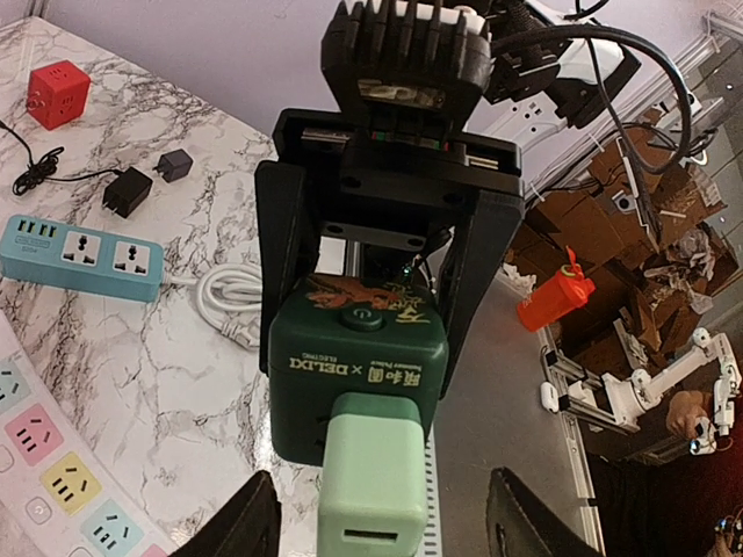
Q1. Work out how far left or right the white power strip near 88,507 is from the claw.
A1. About 19.2 cm to the left.

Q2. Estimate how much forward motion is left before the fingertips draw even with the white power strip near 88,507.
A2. About 4.0 cm, forward only.

